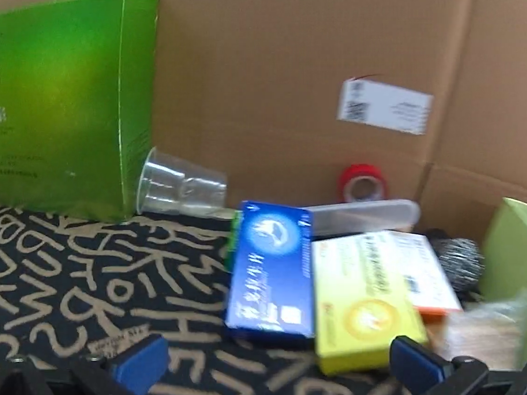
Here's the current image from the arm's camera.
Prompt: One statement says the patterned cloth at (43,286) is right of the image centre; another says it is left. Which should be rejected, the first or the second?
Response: the first

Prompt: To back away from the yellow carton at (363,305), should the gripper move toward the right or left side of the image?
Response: left

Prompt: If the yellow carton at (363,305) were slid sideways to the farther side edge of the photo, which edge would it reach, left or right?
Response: left

